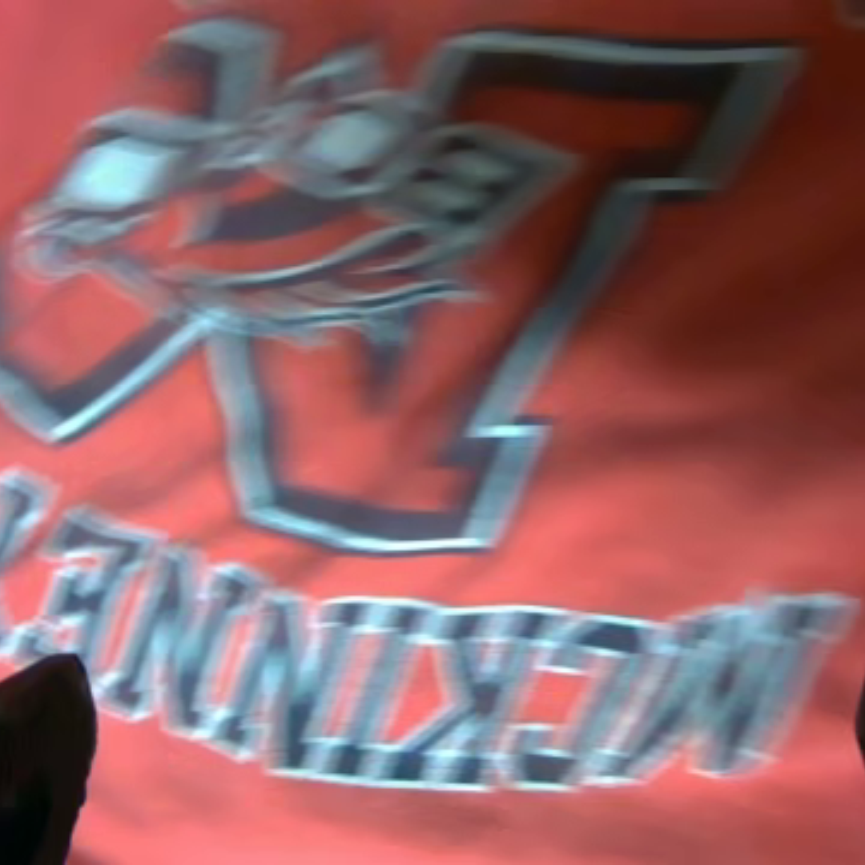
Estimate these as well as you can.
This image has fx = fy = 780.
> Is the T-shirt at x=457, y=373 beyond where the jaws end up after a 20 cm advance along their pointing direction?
no
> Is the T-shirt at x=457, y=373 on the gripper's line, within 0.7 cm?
no
